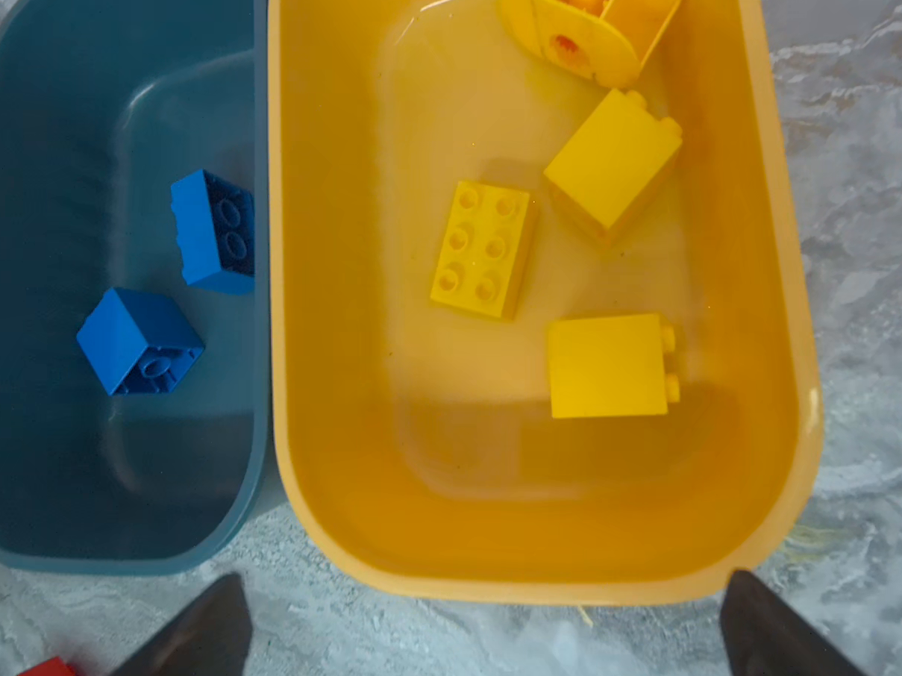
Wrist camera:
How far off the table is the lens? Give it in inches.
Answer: 8.4 inches
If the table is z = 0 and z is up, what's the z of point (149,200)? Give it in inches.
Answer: 0.0 inches
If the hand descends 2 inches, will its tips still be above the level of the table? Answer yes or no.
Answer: yes
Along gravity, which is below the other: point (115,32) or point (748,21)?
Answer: point (115,32)
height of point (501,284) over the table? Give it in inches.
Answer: 0.9 inches
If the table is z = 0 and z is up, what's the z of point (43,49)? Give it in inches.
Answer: 2.1 inches
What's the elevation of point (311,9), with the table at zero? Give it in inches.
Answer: 2.1 inches
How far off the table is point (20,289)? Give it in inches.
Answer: 1.8 inches
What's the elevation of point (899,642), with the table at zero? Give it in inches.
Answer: 0.0 inches
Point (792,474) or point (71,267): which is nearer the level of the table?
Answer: point (71,267)
